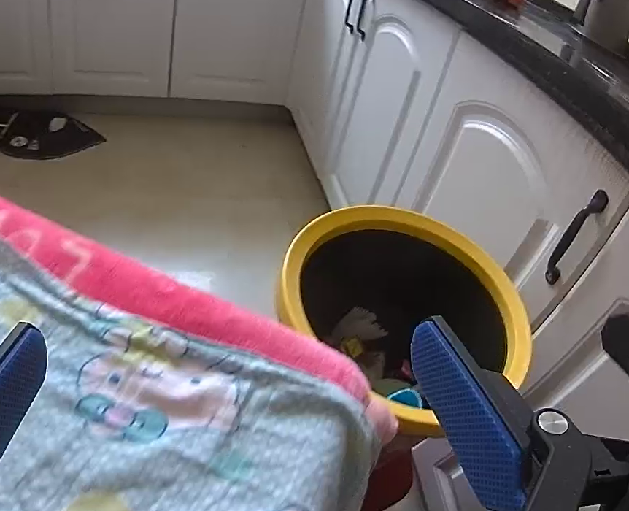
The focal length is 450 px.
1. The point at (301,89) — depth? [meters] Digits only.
1.394
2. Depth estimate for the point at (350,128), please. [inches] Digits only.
41.6
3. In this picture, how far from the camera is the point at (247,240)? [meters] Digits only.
1.176
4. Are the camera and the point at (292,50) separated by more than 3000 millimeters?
no
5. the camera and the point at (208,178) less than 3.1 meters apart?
yes
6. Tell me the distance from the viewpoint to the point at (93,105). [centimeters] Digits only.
136.2
